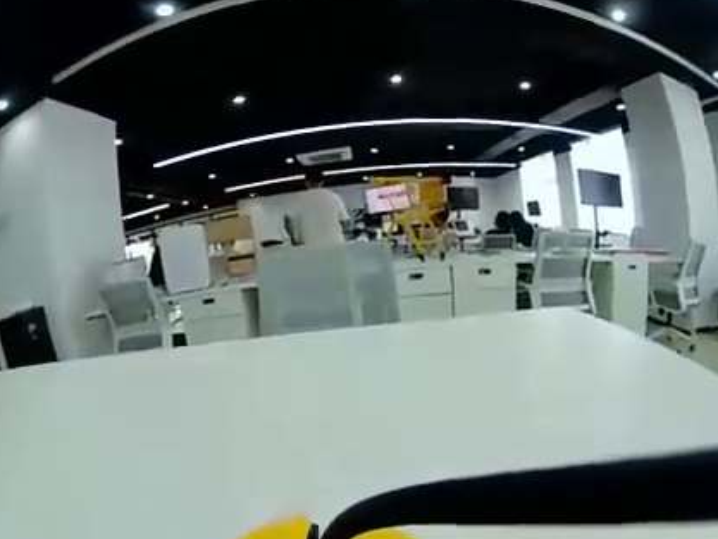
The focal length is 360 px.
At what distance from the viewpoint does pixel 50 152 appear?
6.106ft

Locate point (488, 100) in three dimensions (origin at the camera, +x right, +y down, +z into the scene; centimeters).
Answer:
(173.3, -232.6, 431.1)

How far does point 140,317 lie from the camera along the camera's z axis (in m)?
1.992

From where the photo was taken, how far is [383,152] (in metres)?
5.269

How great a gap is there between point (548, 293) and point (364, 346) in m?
1.845

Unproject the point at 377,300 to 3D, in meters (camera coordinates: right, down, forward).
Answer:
(0.060, 0.097, 1.146)

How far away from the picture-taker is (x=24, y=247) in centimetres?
179.0

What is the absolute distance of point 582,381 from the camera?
34.4 centimetres

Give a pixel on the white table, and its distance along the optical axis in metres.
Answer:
(284,415), 0.345 metres

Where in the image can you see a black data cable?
(594, 489)

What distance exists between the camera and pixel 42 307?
70.18 inches

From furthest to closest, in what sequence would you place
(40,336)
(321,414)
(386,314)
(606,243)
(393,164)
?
1. (393,164)
2. (606,243)
3. (40,336)
4. (386,314)
5. (321,414)

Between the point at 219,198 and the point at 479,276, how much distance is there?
4202mm

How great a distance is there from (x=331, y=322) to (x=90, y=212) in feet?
8.084

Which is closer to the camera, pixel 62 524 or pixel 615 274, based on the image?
pixel 62 524

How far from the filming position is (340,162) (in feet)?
16.969

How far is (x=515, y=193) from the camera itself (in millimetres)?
5416

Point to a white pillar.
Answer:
(47, 233)

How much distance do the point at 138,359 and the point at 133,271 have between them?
1769 mm

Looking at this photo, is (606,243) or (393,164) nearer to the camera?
(606,243)
